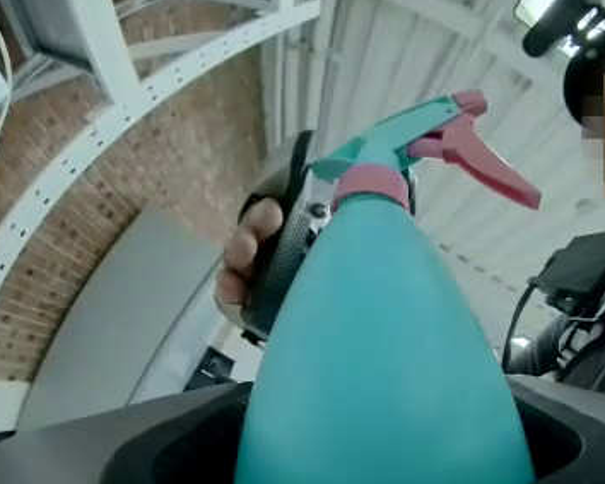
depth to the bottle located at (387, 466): 4.9 cm
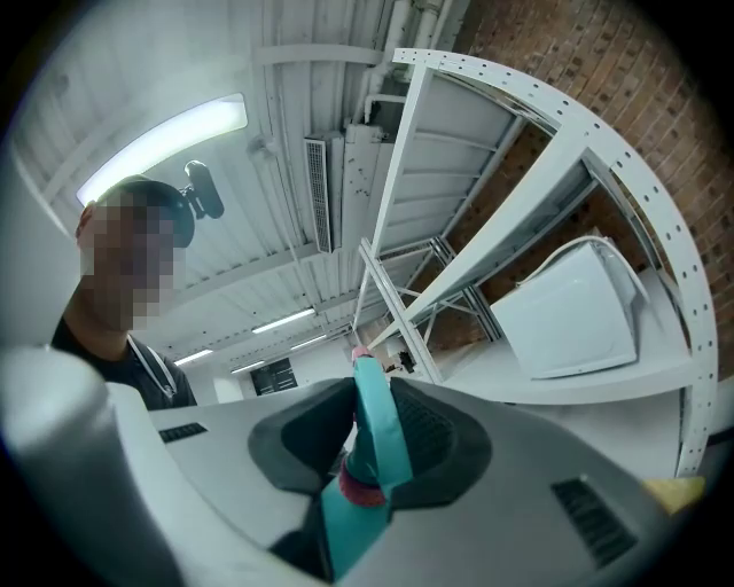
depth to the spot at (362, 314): 237.0 cm
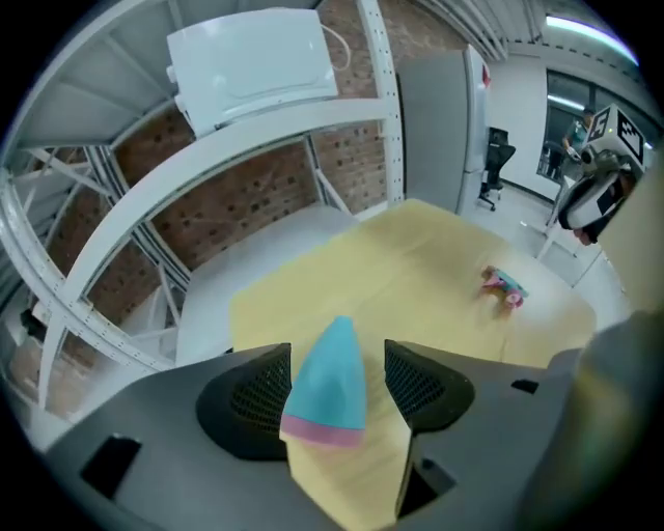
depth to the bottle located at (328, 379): 13.4 cm
